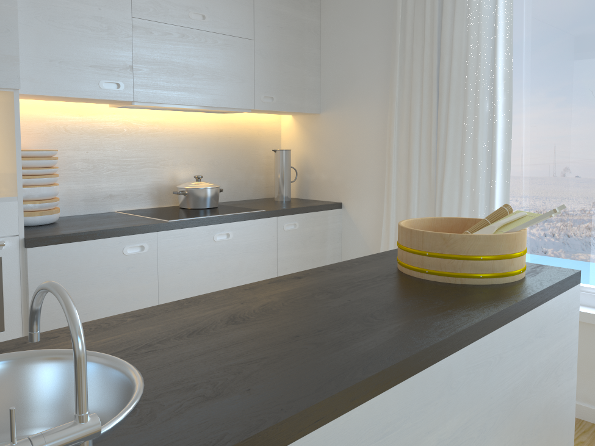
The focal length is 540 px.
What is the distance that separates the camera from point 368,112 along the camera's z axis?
11.1 feet

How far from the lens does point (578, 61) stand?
8.51 feet

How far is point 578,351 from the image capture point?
8.76 ft

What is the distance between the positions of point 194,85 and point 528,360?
2217mm

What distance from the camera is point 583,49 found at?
257cm

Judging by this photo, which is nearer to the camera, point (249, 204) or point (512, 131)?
point (512, 131)

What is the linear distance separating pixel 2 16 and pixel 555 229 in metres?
2.70

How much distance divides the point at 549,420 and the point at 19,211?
2.04m

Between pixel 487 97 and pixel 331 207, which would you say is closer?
pixel 487 97

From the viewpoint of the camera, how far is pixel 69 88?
246 cm

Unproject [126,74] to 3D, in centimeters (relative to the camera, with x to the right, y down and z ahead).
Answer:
(-85, -74, 265)

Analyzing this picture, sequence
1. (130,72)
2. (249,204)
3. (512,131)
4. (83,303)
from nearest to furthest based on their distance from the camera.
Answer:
(83,303), (130,72), (512,131), (249,204)

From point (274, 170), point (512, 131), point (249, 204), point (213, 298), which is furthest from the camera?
point (274, 170)

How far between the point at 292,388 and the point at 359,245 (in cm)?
274

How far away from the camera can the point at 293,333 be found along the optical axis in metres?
1.10

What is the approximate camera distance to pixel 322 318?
1.19 metres

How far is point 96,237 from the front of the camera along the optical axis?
2.43 metres

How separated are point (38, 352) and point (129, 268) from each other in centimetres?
159

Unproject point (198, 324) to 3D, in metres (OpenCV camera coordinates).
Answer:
(-0.21, 0.21, 1.15)

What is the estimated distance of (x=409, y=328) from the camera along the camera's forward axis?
3.71 ft

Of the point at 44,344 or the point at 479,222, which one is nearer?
the point at 44,344

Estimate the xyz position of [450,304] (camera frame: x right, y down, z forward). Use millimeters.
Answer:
(363, 193, 1296)

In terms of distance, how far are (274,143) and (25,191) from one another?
1856 millimetres
